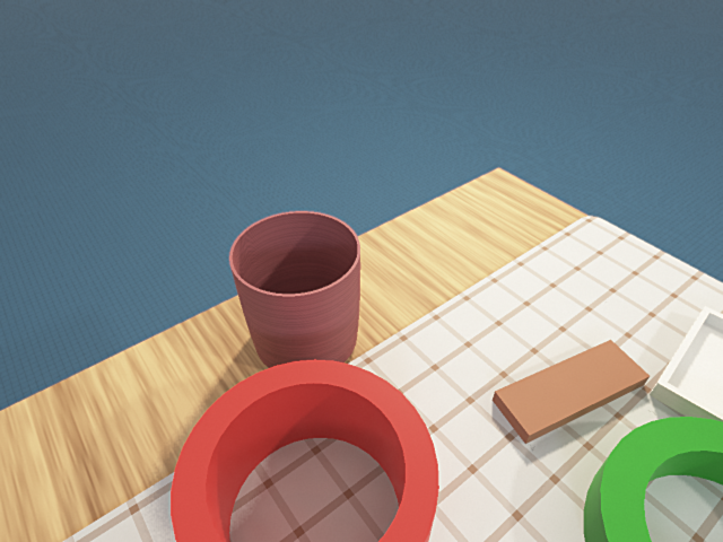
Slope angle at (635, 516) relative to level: 0 degrees
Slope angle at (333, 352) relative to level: 86 degrees
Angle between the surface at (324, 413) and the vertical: 0 degrees
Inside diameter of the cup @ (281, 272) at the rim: 2.5 inches
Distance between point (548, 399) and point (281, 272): 6.6 inches
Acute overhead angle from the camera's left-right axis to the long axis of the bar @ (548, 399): 25 degrees
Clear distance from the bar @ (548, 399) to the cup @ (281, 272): 3.2 inches
